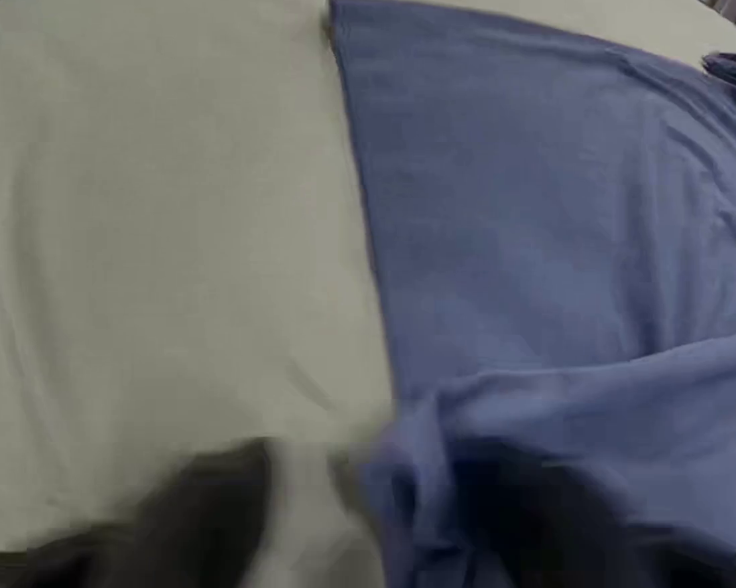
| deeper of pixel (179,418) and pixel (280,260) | Pixel (280,260). |
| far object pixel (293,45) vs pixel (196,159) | Pixel (293,45). |
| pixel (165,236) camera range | 14.0 centimeters. |
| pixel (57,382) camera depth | 11.2 centimeters. |
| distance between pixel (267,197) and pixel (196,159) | 4.4 centimeters. |
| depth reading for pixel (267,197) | 15.1 centimeters. |
